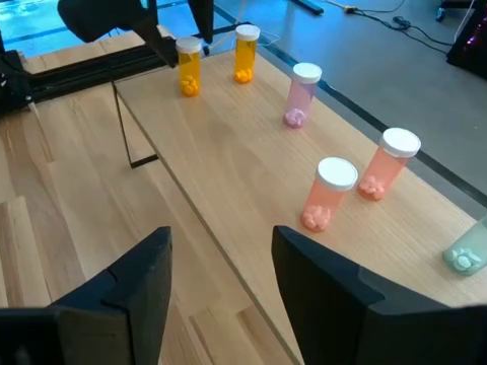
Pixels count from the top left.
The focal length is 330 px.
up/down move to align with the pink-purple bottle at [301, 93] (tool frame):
up by 2.4cm
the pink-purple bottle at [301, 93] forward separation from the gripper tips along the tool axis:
23.3cm
